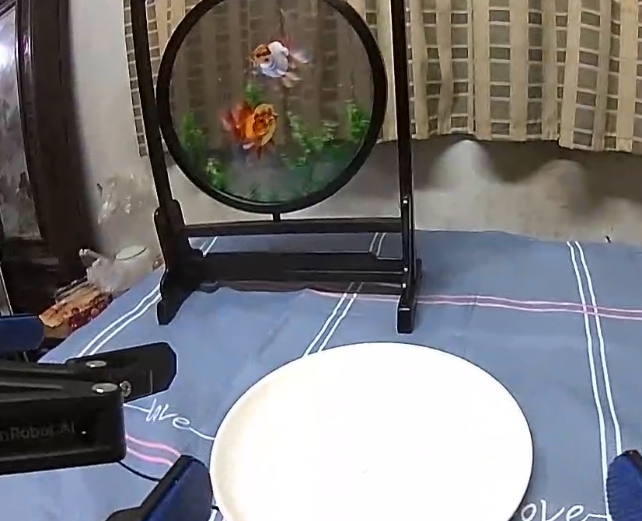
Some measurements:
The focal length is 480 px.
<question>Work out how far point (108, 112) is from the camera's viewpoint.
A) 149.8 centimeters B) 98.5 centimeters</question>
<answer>A</answer>
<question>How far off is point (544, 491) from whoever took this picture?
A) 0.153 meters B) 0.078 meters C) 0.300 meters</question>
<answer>C</answer>
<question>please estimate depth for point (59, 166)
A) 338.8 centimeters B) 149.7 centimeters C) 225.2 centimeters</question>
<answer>B</answer>
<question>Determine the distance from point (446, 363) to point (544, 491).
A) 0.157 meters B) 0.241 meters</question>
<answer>A</answer>
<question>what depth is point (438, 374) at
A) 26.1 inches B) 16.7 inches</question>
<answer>B</answer>
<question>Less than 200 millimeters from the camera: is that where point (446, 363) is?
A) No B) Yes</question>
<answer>A</answer>
